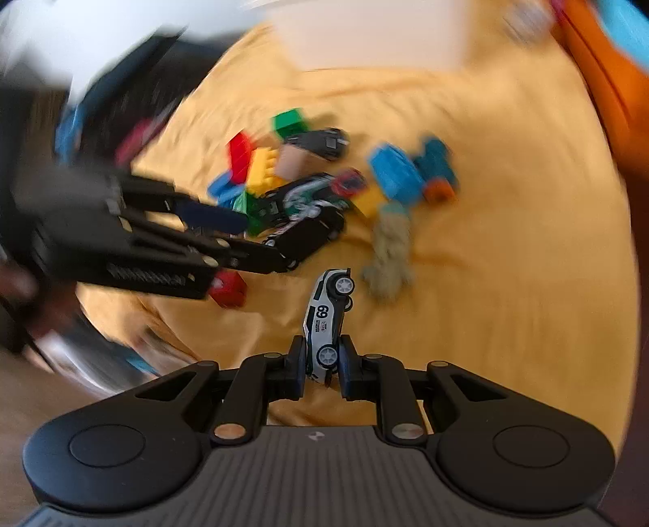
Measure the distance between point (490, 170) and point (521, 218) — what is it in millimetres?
47

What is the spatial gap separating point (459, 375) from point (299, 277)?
0.16m

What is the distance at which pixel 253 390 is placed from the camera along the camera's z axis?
0.241 feet

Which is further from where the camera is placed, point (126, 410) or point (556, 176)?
point (556, 176)

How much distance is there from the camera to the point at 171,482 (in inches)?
1.51

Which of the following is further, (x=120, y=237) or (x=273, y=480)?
(x=120, y=237)

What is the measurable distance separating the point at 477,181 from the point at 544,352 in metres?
0.13

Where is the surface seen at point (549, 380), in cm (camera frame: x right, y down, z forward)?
(13.2, 6.3, 13.2)

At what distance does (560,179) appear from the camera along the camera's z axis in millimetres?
171

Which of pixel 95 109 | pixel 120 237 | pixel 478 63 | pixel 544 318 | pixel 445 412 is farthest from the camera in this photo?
pixel 95 109

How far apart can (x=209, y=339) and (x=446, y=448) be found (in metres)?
0.21

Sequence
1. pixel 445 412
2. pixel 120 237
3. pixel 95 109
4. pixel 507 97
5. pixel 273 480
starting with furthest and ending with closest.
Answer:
pixel 95 109 → pixel 507 97 → pixel 120 237 → pixel 445 412 → pixel 273 480

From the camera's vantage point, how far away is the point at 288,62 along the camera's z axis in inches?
15.39

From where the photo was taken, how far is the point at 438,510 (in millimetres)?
35

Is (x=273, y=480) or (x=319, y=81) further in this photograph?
(x=319, y=81)

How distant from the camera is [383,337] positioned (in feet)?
0.60

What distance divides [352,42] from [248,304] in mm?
327

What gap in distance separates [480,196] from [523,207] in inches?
1.34

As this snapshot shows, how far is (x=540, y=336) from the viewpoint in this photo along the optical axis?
0.14 metres

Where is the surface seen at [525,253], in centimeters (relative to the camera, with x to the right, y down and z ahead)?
(13.3, -1.3, 16.6)

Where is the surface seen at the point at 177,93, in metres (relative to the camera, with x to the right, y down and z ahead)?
(-0.545, -0.674, 0.889)

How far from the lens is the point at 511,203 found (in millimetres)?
181

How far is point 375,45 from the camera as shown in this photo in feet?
0.92
